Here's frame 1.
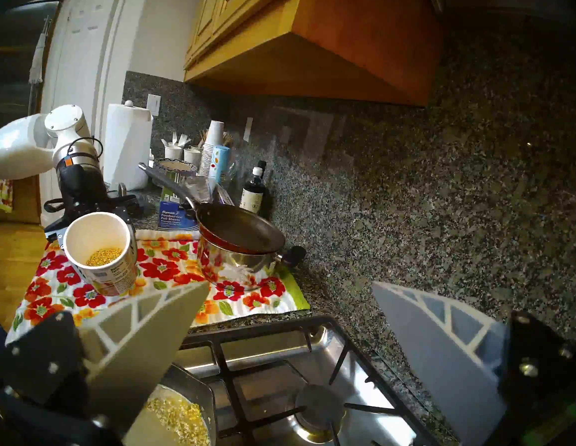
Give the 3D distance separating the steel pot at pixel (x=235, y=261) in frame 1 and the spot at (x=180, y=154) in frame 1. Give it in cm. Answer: 102.1
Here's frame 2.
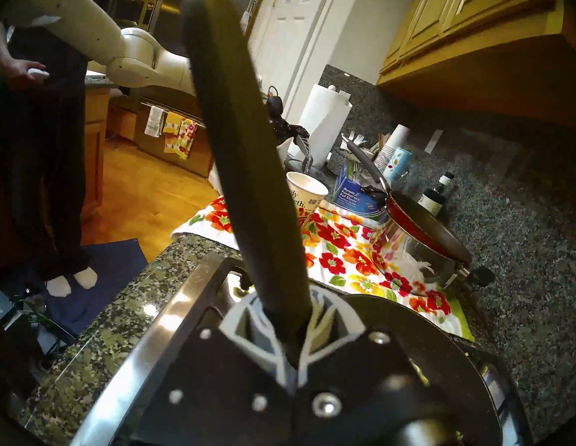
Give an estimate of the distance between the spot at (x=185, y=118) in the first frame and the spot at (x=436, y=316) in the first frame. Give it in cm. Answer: 157.8
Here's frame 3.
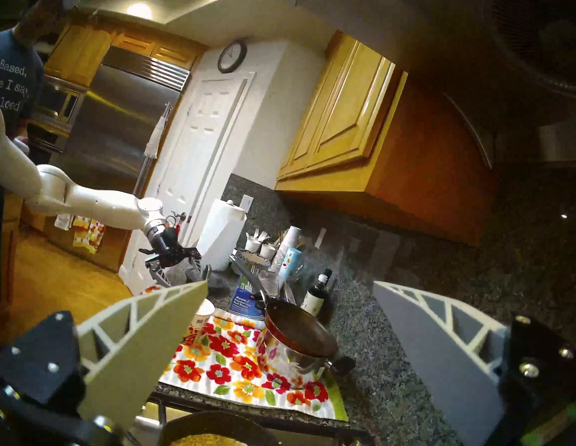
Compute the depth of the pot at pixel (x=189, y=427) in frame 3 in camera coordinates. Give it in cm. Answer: 25.3
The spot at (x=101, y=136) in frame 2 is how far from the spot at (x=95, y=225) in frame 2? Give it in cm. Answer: 57.2
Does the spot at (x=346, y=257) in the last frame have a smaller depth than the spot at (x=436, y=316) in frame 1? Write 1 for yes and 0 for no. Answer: 0
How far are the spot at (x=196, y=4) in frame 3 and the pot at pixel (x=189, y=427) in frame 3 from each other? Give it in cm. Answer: 242.6
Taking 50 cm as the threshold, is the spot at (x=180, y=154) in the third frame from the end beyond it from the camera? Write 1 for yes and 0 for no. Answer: 1
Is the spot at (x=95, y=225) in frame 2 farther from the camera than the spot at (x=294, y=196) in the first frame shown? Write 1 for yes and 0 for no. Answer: 1
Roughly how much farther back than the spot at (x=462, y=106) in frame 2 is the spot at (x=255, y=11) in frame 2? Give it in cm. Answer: 100.3
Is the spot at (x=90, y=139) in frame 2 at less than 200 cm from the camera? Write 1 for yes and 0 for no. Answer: 1
